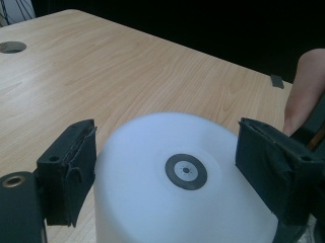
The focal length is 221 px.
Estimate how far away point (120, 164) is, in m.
0.093
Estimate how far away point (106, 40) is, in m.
0.467
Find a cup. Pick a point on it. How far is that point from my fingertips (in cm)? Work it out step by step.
Where the fingertips would meet: pixel (162, 136), depth ≈ 11.4 cm
Cup: pixel (181, 186), depth ≈ 9.4 cm
Ahead = object depth − fingertip depth = 9.4 − 11.4 = -2.0 cm
Right of the fingertips ≈ 0.7 cm
Down from the fingertips ≈ 2.0 cm
Total distance = √(ahead² + right² + down²) = √((-2.0)² + 0.7² + 2.0²) = 2.9 cm
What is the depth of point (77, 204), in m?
0.075
